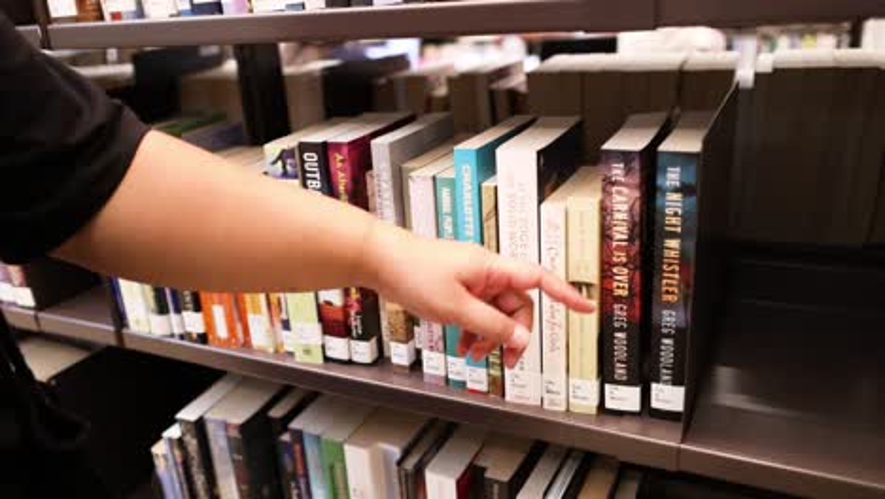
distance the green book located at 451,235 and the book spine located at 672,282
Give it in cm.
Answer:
22.1 cm.
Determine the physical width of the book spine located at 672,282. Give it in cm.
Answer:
3.3 cm.
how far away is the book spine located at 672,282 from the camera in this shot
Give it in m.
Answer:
0.983 m.
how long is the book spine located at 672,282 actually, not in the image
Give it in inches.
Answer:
9.0 in.
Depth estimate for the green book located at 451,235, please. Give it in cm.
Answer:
108.3 cm.
